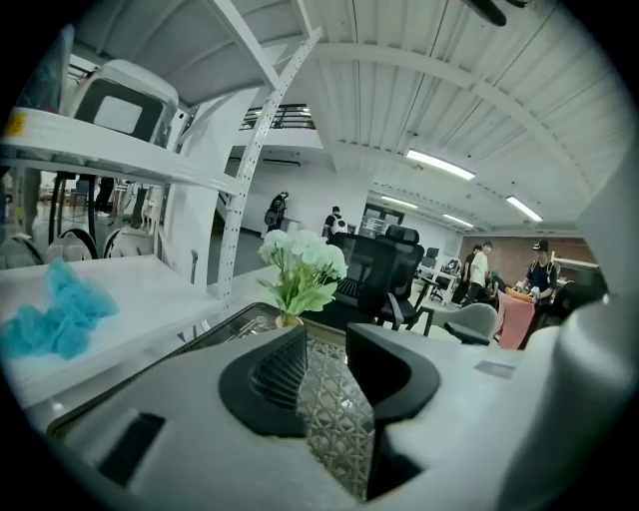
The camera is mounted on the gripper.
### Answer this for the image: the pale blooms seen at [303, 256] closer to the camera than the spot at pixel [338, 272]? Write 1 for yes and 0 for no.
1

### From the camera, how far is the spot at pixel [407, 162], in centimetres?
247.7 cm

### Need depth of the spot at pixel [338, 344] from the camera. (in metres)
0.391 m

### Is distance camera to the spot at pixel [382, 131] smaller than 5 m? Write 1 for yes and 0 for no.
1

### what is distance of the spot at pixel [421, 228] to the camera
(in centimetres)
390.9 cm

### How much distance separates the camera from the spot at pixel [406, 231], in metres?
1.443 m

